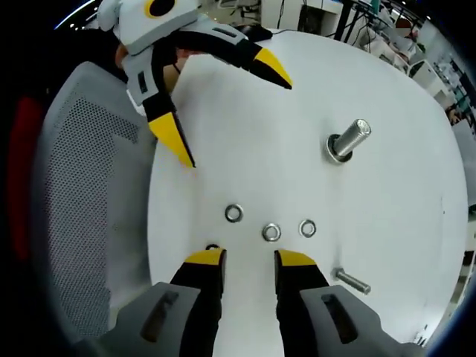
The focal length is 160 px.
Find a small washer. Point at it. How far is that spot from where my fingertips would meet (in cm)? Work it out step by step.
Where the fingertips would meet: at (247, 254), depth ≈ 12.5 cm
Small washer: at (233, 219), depth ≈ 15.6 cm
Ahead = object depth - fingertip depth = 15.6 - 12.5 = 3.1 cm
Right of the fingertips ≈ -1.3 cm
Down from the fingertips ≈ -2.5 cm
Total distance = sqrt(ahead^2 + right^2 + down^2) = sqrt(3.1^2 + (-1.3)^2 + (-2.5)^2) = 4.2 cm
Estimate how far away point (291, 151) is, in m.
0.169
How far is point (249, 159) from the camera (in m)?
0.170
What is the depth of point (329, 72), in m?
0.200
